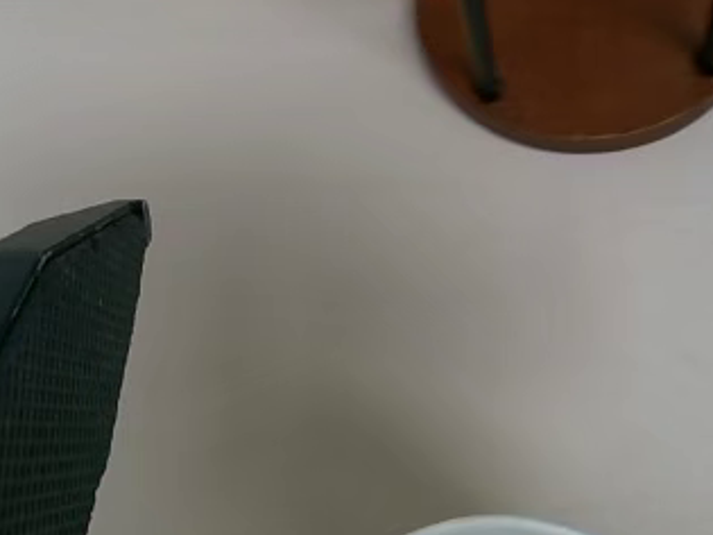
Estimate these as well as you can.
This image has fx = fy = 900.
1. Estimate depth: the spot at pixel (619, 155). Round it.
26 centimetres.
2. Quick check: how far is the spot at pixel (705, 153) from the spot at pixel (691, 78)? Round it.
2 centimetres.
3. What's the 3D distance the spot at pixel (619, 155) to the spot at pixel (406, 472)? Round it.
11 centimetres.
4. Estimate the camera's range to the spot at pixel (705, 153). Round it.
26 centimetres.
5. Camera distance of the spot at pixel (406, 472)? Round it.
24 centimetres.
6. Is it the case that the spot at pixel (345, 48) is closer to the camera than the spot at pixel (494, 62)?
No.
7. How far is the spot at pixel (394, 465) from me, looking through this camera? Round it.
24 centimetres.
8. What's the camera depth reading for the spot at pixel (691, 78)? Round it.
25 centimetres.
